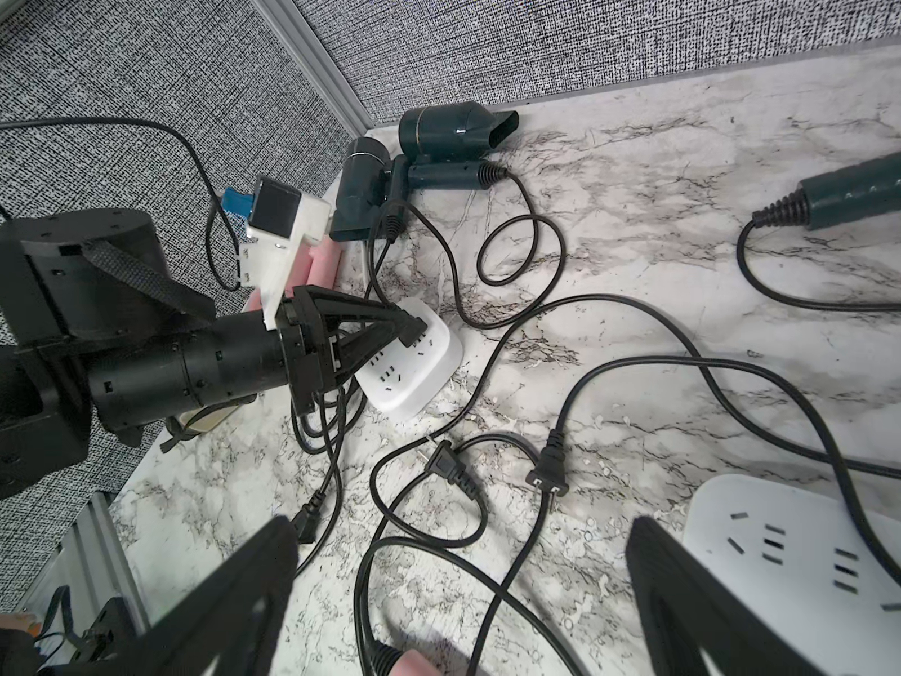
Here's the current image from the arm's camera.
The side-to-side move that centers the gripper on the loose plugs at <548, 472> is 57 millimeters right.
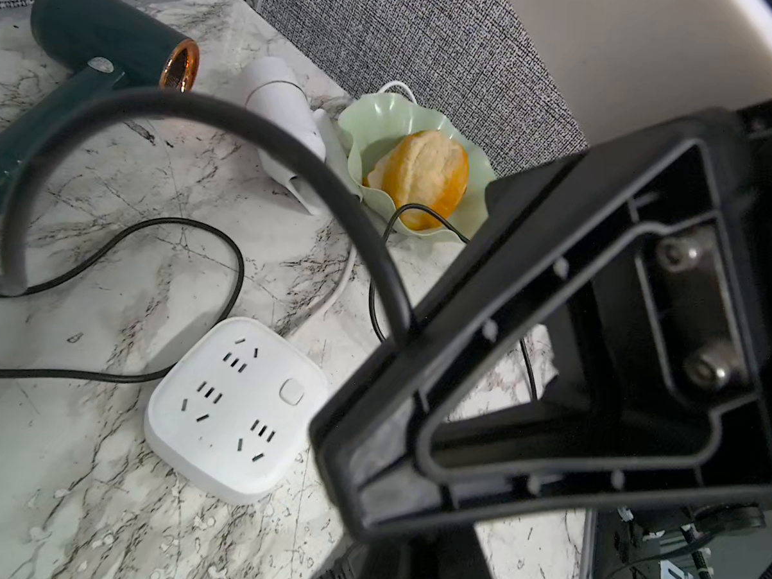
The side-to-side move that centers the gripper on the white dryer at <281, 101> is 130 millimeters left.
